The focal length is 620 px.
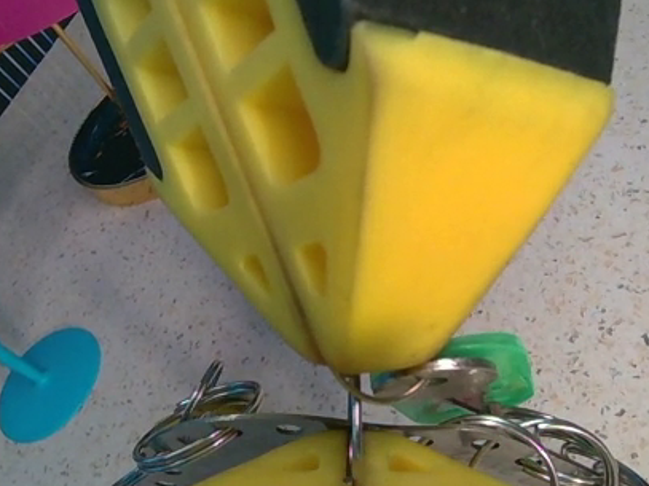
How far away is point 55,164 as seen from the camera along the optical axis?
543 mm

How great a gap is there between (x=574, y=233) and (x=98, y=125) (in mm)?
383

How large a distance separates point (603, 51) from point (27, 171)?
0.575 meters

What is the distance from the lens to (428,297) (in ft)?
0.215

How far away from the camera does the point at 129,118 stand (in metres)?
0.085

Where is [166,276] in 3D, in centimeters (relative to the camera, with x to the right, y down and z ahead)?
(-10.0, 2.1, 39.7)

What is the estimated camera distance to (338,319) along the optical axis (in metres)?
0.064

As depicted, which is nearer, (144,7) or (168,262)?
(144,7)

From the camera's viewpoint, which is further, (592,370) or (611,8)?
(592,370)

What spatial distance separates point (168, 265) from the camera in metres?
0.403

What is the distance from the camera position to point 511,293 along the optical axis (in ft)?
0.947

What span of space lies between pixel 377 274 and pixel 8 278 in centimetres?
47.7

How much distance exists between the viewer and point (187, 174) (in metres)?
0.080

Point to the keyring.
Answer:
(353,426)

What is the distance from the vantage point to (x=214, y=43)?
0.063 meters

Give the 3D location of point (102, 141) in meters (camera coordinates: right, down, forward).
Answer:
(-0.173, -0.080, 0.490)

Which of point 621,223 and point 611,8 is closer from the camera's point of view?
point 611,8
